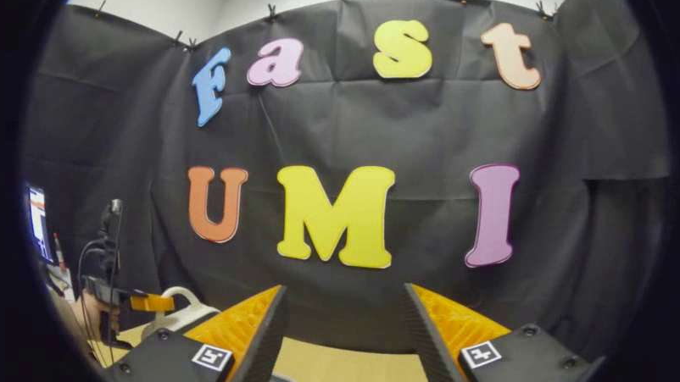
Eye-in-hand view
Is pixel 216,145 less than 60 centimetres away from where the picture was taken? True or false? false
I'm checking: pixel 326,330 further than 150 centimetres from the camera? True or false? false
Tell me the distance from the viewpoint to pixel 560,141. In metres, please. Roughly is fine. The camera is 0.60 metres from pixel 560,141.
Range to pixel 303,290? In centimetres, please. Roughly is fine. About 79 centimetres.
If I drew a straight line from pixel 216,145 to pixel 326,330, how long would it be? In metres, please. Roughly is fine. Around 0.83 metres, point to point.
